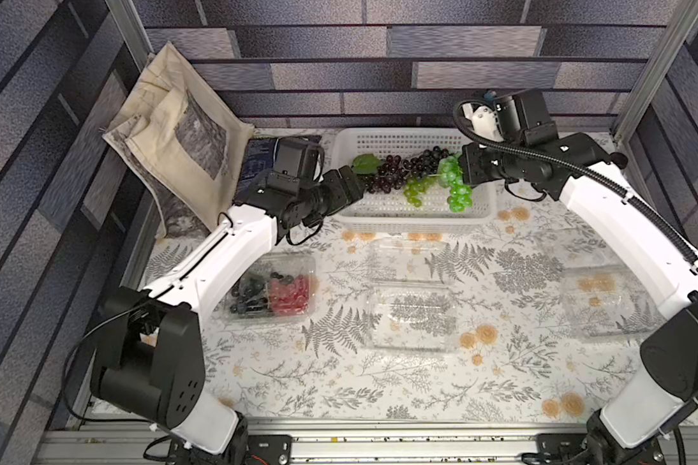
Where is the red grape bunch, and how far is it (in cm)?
(291, 298), 86.7 cm
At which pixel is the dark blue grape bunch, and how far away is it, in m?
(250, 293), 0.879 m
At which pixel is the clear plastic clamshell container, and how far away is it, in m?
(275, 286), 0.888 m
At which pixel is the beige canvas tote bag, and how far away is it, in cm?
(180, 143), 94.6 cm
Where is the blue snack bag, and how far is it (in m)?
(259, 155), 1.120 m
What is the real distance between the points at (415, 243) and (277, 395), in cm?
40.7
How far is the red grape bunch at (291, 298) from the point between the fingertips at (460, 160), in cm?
40.6
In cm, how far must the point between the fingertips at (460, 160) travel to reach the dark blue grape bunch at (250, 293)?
46.8
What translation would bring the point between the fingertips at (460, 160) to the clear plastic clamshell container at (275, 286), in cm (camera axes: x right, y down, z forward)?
-34.6, 24.0, 5.1
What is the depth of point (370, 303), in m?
0.920
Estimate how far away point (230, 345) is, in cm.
88.1
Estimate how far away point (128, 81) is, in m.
1.046
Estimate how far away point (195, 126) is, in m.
0.980
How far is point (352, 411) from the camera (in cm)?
80.7
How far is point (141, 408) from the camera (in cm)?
44.9
